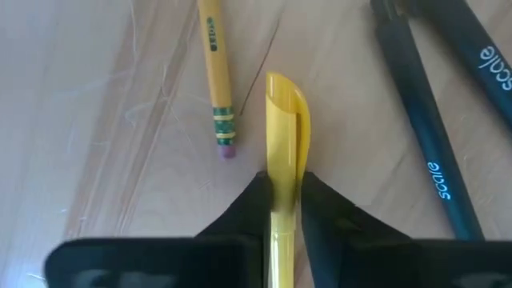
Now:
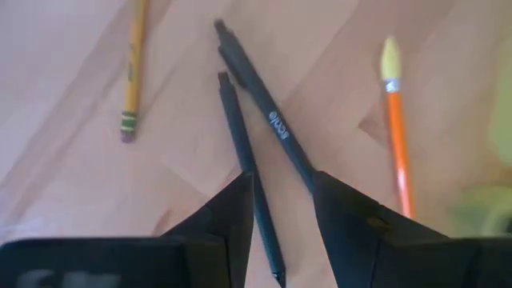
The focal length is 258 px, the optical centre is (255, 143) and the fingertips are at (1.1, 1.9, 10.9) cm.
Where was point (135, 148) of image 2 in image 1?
[243, 160]
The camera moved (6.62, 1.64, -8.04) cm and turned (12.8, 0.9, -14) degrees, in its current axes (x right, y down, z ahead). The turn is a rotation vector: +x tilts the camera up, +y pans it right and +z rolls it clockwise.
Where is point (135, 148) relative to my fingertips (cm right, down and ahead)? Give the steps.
Same point in image 1: (243, 160)
Lens distortion: small
Without the rotation = (243, 160) rotated by (-12.8, -0.9, 14) degrees = (227, 215)
Parallax in x = 227 − 135 = 92 px
Pixels from centre = 227 − 255 = -28 px
Depth = (focal length × move right − pixels from centre × move ahead) / parallax = (258 × 6.62 − (-28) × (-8.04)) / 92 = (1707.96 − 225.12) / 92 = 1482.84 / 92 = 16.1 cm
Right of the camera = (x − centre x) × depth / focal length = (135 − 255) × 16.1 / 258 = -7.5 cm
Down from the camera = (y − centre y) × depth / focal length = (148 − 143) × 16.1 / 258 = 0.3 cm
From the fingertips = (right, down, depth) − fingertips = (-7.5, 0.3, 16.1) − (1.1, 1.9, 10.9) = (-8.6, -1.6, 5.2) cm
Is that point where the fingertips would close? no
